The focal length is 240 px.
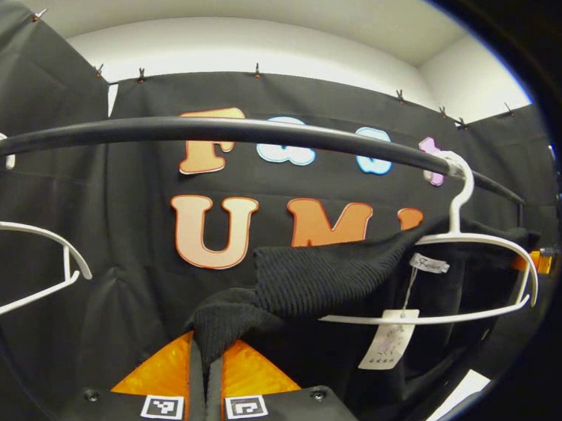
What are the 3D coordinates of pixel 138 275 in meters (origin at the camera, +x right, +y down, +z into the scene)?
(-0.543, 0.296, 0.773)

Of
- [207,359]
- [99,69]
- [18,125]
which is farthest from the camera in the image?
[99,69]

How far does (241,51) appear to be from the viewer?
1048 mm

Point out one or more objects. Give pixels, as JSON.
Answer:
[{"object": "paper tag", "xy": [389, 339]}, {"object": "small sewn label", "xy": [430, 262]}, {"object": "white hanger", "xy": [475, 264]}, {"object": "black rail", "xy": [207, 131]}, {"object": "black knit garment", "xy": [326, 280]}]

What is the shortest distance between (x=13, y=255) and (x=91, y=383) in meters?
0.629

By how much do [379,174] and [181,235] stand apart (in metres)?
0.854

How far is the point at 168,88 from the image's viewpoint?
89.1 cm

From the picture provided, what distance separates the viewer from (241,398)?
5.8 cm

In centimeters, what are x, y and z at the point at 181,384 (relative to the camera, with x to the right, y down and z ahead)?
(-3.1, 7.7, 6.3)

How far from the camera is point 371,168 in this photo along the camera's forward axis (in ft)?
3.142

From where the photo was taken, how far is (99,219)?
659 millimetres

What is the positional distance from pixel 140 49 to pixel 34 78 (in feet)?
2.908

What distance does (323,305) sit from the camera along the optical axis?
0.146m

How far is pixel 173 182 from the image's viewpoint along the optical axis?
828mm

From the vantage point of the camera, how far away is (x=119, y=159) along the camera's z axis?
0.747 m

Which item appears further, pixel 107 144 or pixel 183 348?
pixel 107 144

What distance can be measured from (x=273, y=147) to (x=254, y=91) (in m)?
0.345

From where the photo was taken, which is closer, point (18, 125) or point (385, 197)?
point (18, 125)
